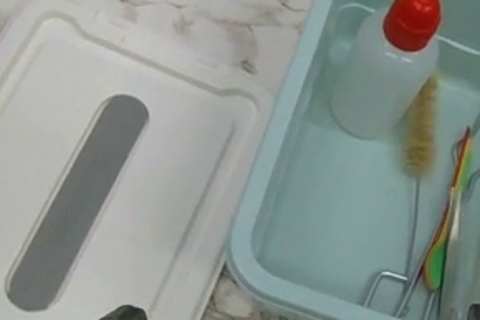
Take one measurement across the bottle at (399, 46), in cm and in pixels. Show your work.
Physical span ≈ 5.7 cm
Edges: (358, 31), (436, 60)
Apparent span = √((436 − 358)² + (60 − 31)²) = 83 px
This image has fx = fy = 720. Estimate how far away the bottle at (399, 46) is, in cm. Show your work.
Distance from the camera = focal length × physical span ÷ apparent span = 720 × 5.7 ÷ 83 = 49.4 cm
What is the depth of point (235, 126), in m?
0.546
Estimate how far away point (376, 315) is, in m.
0.385
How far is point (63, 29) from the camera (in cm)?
53.7
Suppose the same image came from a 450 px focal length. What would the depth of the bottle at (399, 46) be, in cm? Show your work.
Distance from the camera = focal length × physical span ÷ apparent span = 450 × 5.7 ÷ 83 = 30.9 cm
